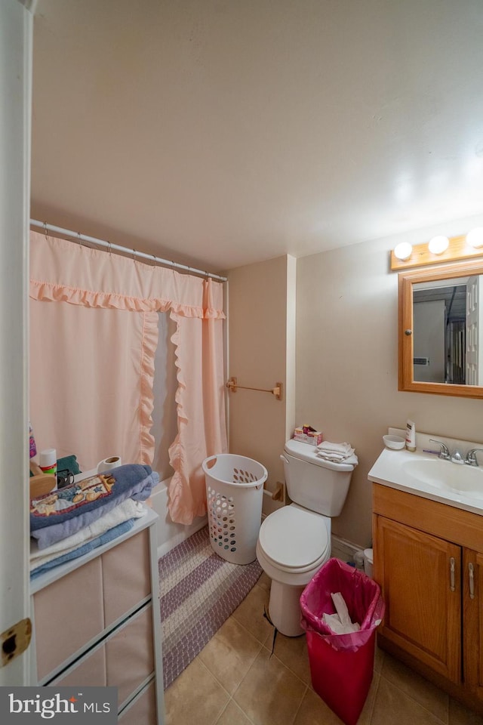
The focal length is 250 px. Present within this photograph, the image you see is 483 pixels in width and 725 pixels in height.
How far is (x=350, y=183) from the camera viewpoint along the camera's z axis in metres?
1.06

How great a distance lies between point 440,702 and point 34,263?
2676mm

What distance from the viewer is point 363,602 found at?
120 centimetres

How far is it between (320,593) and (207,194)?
2.01 m

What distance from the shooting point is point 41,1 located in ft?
1.66

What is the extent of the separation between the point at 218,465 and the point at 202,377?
732 mm

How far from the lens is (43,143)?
864 millimetres

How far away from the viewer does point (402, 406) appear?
1.51m

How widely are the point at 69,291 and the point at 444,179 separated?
1.84 metres

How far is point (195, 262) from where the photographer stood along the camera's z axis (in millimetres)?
2055

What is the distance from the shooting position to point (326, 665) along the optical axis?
101 centimetres

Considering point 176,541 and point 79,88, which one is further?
point 176,541

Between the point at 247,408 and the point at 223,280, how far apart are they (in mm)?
1150

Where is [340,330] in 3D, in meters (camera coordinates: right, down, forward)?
(0.70, -0.23, 1.73)

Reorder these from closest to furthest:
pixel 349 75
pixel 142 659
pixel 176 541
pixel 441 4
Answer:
pixel 441 4, pixel 349 75, pixel 142 659, pixel 176 541

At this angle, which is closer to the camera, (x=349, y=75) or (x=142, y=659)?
(x=349, y=75)

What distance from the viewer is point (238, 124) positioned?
2.56 feet

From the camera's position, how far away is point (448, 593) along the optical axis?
1.01m

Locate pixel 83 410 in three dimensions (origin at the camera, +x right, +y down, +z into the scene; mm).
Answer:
(-902, 273, 1406)

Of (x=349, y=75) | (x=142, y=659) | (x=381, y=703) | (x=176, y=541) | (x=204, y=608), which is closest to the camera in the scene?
(x=349, y=75)

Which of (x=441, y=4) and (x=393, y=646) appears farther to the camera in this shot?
(x=393, y=646)

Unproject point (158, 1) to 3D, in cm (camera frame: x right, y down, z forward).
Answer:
(-17, -74, 51)

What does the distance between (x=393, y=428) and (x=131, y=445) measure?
167 centimetres
